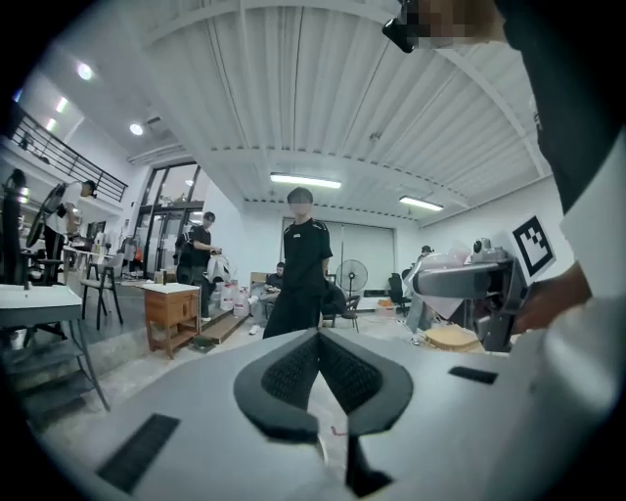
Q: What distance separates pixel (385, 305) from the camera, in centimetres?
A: 357 cm
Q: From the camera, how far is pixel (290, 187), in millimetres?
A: 3129 mm
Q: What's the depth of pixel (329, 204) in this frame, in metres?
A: 3.89 m
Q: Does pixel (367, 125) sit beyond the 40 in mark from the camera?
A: Yes
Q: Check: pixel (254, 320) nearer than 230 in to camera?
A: Yes
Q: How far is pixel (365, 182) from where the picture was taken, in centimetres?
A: 274 cm
